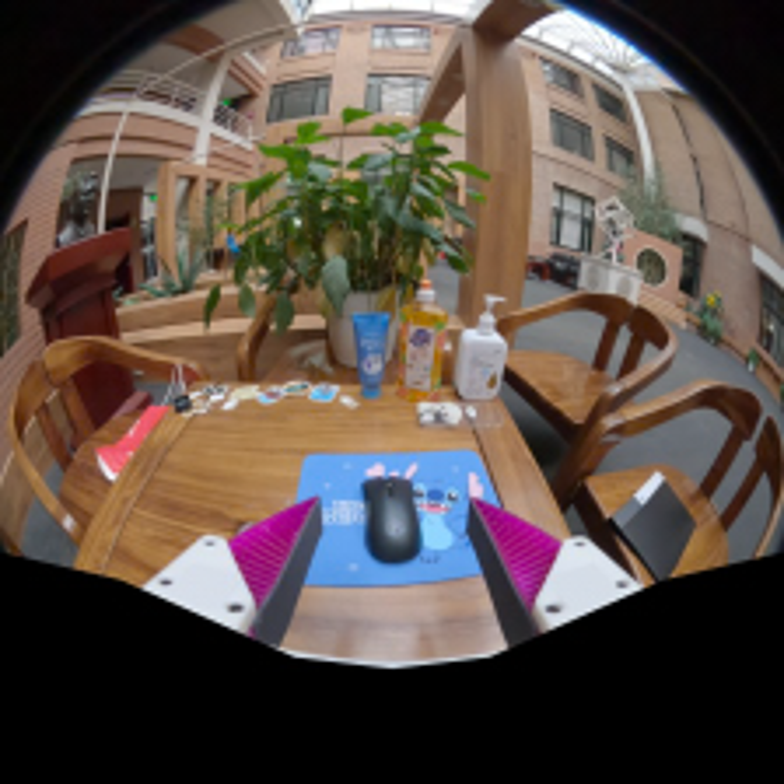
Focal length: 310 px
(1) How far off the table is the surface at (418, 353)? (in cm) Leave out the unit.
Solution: 9.1
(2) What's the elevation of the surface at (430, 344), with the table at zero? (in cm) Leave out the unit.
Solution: 11.1
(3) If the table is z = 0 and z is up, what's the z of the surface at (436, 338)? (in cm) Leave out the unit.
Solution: 12.3
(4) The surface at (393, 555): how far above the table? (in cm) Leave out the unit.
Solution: 2.0
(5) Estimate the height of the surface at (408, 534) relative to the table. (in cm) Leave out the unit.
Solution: 3.1
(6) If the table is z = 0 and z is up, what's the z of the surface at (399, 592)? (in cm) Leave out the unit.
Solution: 0.0
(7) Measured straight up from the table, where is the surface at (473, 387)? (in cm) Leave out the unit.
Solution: 2.6
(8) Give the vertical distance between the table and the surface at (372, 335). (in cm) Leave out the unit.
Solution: 11.9
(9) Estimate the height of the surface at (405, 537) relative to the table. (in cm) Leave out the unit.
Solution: 3.1
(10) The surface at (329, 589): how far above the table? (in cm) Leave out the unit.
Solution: 0.0
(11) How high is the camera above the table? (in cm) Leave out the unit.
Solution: 31.0
